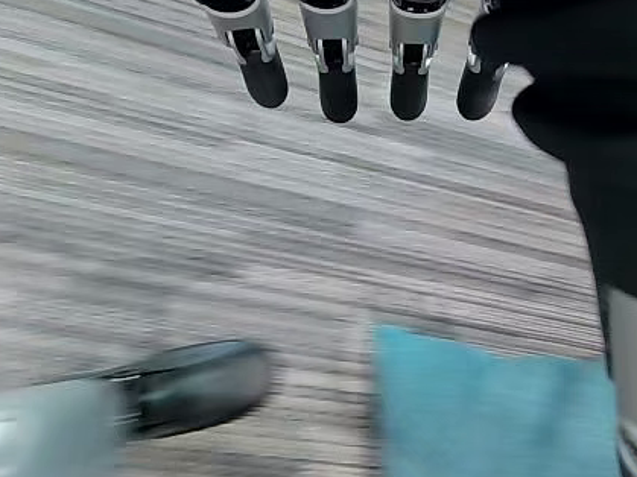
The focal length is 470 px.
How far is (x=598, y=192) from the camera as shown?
59 mm

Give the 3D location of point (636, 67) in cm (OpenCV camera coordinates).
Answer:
(3.4, -1.8, 4.7)

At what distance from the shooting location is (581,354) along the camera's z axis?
0.465m

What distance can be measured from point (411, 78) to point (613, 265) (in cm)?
14.1

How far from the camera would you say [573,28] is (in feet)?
0.163

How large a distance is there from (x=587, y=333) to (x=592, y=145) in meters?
0.498

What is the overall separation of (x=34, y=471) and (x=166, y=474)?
8.16 inches

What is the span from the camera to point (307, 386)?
416 mm

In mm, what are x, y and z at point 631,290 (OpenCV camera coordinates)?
(43, 7, 62)

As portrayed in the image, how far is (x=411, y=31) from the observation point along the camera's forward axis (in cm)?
15.9

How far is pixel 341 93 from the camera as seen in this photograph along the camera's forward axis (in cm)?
19.8

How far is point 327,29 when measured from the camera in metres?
0.161

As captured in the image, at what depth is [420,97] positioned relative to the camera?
0.659 ft

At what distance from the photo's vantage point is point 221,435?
39.7cm

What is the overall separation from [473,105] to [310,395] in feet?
0.992

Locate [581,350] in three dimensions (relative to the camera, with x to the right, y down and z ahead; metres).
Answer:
(0.269, 0.115, 0.467)

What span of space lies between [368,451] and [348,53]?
0.344m

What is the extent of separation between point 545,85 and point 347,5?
0.107 meters
